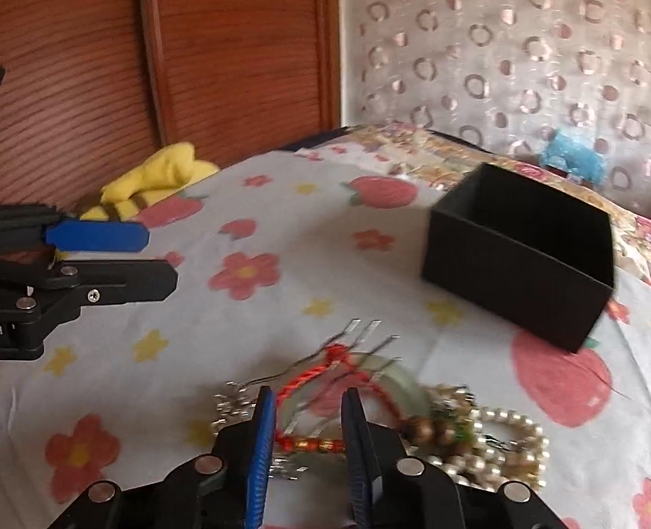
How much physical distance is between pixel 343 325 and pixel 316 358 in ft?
0.100

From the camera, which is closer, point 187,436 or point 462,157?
point 187,436

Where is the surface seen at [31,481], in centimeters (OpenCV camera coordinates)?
(-16.4, 11.3, 11.4)

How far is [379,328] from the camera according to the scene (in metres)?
0.209

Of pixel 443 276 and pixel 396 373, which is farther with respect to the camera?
pixel 443 276

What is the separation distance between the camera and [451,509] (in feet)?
0.182

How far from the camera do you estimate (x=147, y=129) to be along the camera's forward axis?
79.3 centimetres

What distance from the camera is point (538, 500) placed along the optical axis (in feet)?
0.178

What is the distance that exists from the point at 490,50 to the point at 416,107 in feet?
2.041

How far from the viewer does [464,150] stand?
1.296 m

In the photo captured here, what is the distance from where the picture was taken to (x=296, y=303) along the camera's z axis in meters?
0.228

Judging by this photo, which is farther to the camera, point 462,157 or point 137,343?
point 462,157

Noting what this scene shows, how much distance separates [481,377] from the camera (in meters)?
0.177

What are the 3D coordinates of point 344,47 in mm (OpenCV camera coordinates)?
(143, -1457, 2022)

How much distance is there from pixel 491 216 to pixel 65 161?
0.850m

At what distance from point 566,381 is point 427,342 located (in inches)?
3.70

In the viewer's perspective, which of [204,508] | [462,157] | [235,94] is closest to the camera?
[204,508]

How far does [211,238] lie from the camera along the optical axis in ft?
0.979

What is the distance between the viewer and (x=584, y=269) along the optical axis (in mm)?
251

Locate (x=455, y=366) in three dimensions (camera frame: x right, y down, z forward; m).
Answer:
(0.074, 0.056, 0.183)

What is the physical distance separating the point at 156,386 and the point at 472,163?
4.272 ft

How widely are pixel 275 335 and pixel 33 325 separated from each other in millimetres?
143

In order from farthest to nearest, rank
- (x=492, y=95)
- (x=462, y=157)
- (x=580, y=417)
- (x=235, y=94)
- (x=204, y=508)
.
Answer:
(x=492, y=95) > (x=462, y=157) > (x=235, y=94) > (x=580, y=417) > (x=204, y=508)
